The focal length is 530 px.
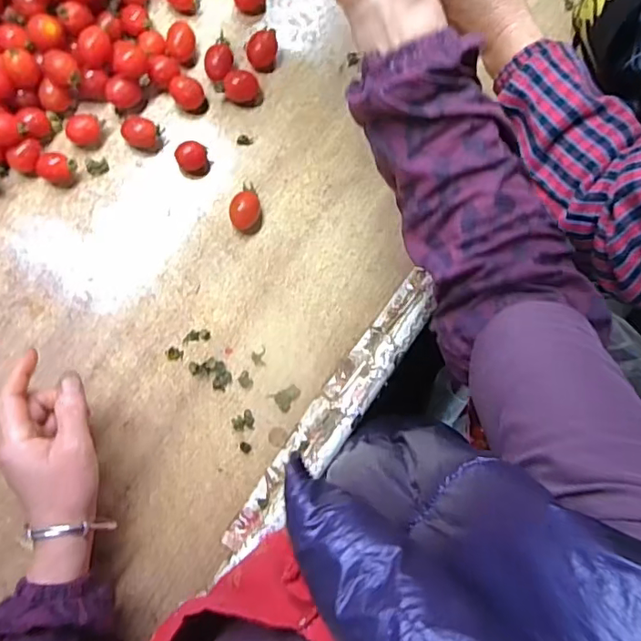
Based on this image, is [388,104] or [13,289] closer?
[388,104]

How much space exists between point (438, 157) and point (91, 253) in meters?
0.33

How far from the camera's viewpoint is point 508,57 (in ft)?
1.38

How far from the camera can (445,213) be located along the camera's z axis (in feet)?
1.17

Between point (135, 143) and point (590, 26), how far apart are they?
39.7 cm

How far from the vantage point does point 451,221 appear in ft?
1.17

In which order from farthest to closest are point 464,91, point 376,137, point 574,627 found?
point 376,137, point 464,91, point 574,627

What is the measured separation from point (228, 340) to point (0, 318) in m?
0.20

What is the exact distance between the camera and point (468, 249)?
0.35m

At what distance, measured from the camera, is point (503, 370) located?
0.986ft

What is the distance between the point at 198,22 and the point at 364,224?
26.0cm

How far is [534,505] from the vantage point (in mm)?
217

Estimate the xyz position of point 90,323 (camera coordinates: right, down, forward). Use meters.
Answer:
(-0.209, 0.003, 0.483)

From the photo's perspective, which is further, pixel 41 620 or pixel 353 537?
pixel 41 620

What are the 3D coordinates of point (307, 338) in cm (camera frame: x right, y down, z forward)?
(-1.3, 1.7, 50.5)

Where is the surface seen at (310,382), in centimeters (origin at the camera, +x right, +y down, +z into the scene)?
(-1.0, 5.9, 50.1)

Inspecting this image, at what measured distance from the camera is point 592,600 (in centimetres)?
18.4

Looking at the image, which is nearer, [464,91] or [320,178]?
[464,91]

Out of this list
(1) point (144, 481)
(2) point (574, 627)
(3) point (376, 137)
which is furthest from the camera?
(1) point (144, 481)

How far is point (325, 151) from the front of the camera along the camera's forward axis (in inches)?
20.61

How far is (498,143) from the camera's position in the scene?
348 millimetres

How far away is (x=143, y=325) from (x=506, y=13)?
0.40 m

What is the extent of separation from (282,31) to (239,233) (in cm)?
21.5
